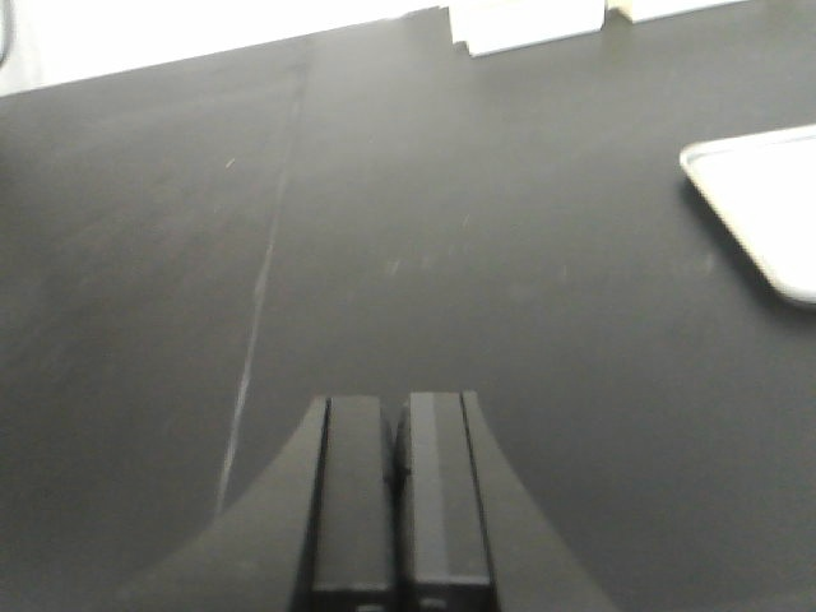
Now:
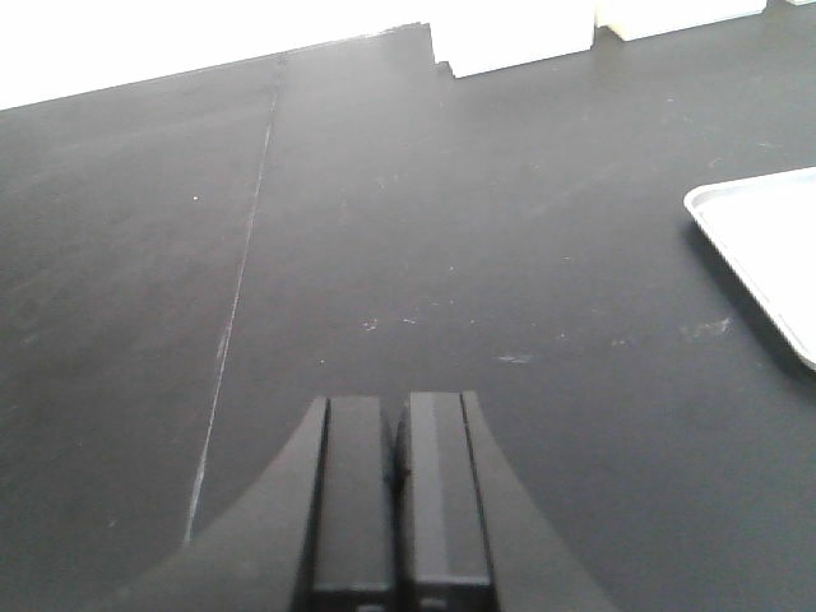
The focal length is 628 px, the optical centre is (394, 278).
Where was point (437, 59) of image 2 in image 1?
[455, 39]
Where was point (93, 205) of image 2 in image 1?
[135, 170]
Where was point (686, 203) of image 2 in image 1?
[682, 160]
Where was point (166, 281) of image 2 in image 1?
[206, 232]
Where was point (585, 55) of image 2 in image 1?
[596, 35]
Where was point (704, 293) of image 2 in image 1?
[693, 238]
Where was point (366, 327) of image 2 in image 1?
[388, 268]
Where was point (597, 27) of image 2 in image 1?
[608, 9]
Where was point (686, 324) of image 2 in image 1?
[676, 263]
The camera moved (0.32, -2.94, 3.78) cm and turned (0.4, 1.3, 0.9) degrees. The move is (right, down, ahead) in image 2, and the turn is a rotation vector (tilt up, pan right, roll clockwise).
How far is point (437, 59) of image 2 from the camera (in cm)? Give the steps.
Same point in image 1: (455, 39)
Lens distortion: small
Without the rotation = (455, 39) rotated by (-0.4, -1.3, -0.9) degrees = (437, 44)
Shift in y = 44 - 59 = -15 px
Pixels from centre = 44 - 278 = -234 px
Depth = (focal length * move down - pixels from centre * move ahead) / shift = (628 * (-2.94) - (-234) * 3.78) / (-15) = (-1846.32 - (-884.52)) / (-15) = -961.8 / (-15) = 64.1 cm
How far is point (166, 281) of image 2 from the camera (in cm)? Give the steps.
Same point in image 1: (206, 232)
Lens distortion: small
Without the rotation = (206, 232) rotated by (-0.4, -1.3, -0.9) degrees = (190, 239)
Shift in y = 239 - 281 = -42 px
Pixels from centre = 239 - 278 = -39 px
Depth = (focal length * move down - pixels from centre * move ahead) / shift = (628 * (-2.94) - (-39) * 3.78) / (-42) = (-1846.32 - (-147.42)) / (-42) = -1698.9 / (-42) = 40.5 cm
